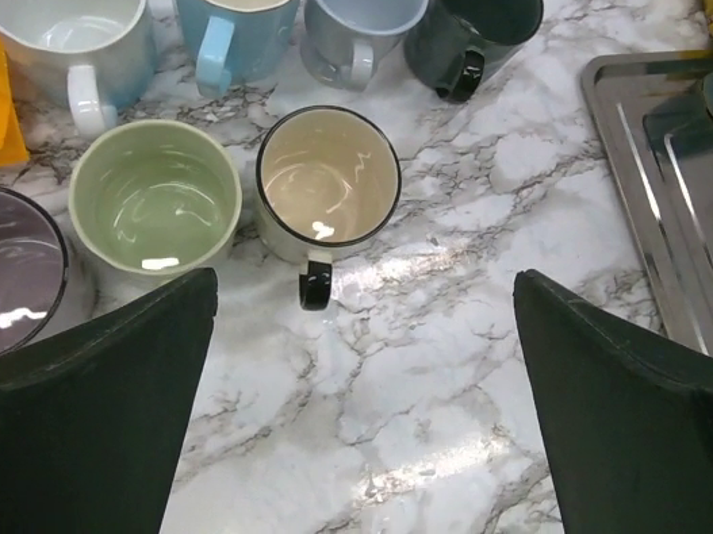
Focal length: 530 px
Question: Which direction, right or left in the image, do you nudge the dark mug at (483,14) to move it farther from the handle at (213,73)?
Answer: right

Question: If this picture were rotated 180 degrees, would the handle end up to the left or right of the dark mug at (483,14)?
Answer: right

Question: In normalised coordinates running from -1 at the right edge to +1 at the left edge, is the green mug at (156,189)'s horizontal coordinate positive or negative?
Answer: positive

